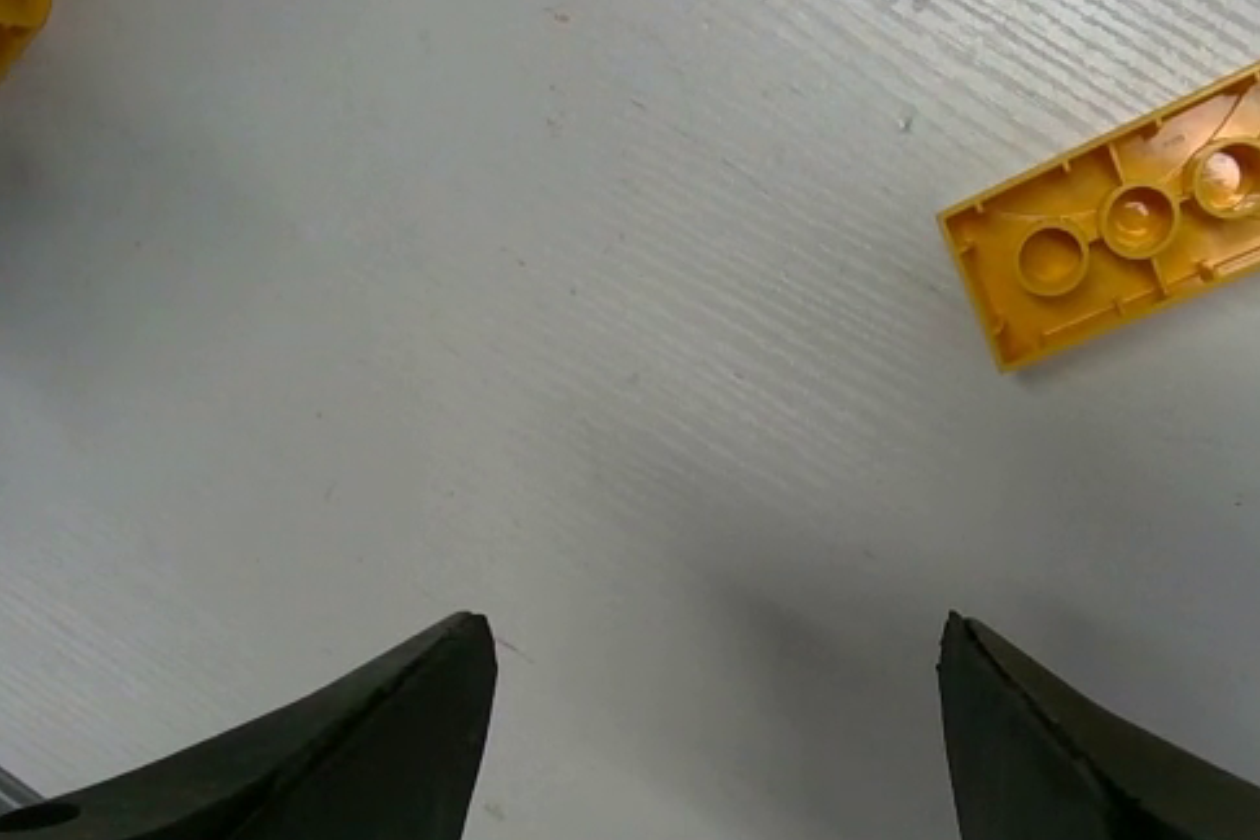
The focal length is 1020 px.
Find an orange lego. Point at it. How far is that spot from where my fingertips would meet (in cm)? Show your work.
Where the fingertips would meet: pixel (714, 639), depth ≈ 14.9 cm
Orange lego: pixel (1219, 185), depth ≈ 17.3 cm
Forward = object depth − fingertip depth = 17.3 − 14.9 = 2.4 cm
Right of the fingertips ≈ 8.6 cm
Down from the fingertips ≈ -7.5 cm
Distance = √(forward² + right² + down²) = √(2.4² + 8.6² + (-7.5)²) = 11.7 cm
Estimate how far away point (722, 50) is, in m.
0.206
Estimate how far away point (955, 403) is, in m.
0.214
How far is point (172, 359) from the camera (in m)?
0.268
